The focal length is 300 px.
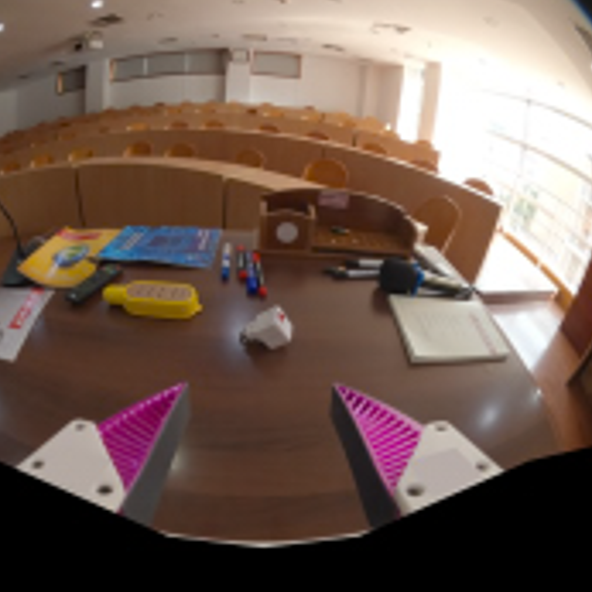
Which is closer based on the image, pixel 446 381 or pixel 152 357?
pixel 152 357

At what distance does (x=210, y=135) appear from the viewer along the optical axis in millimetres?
2906

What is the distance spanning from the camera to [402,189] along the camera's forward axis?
2.481 m

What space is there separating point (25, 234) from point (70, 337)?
3314 mm

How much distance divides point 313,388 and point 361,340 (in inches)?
5.51

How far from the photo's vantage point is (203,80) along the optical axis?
533.2 cm

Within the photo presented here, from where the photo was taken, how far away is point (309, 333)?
510 millimetres

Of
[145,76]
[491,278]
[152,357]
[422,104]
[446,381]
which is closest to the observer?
[152,357]

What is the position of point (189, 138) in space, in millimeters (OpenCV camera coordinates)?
(-1182, -1797, 2929)

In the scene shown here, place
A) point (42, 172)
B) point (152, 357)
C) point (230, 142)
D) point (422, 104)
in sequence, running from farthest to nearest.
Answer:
point (422, 104), point (230, 142), point (42, 172), point (152, 357)

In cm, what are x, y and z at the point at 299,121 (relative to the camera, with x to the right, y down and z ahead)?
(9.8, -232.4, 353.4)

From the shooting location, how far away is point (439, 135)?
4.522 m

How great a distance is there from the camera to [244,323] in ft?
1.670

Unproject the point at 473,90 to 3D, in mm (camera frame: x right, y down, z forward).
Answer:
(3390, -3561, 3637)

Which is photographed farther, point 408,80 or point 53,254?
point 408,80

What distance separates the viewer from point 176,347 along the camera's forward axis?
0.439 meters

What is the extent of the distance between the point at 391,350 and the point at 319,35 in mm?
5450

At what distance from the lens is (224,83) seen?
5482 millimetres

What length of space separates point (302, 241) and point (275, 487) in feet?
1.771

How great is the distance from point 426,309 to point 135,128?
4409mm

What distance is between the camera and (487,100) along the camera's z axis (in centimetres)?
344.9

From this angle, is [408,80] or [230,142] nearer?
[230,142]

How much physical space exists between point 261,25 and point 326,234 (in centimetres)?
474.1
